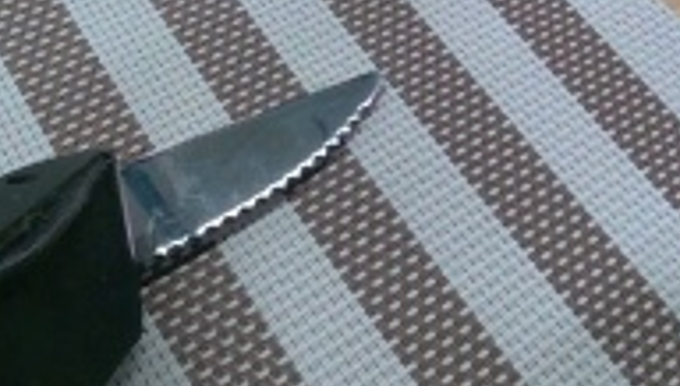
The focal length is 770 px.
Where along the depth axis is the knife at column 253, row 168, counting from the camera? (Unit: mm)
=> About 110 millimetres
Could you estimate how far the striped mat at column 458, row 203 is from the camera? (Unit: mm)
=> About 108 millimetres
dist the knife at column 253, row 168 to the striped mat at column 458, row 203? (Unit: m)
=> About 0.029 metres
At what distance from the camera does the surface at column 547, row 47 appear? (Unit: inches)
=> About 4.7 inches
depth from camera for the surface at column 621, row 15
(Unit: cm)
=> About 12.2 centimetres
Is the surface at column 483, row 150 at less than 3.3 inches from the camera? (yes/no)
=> No
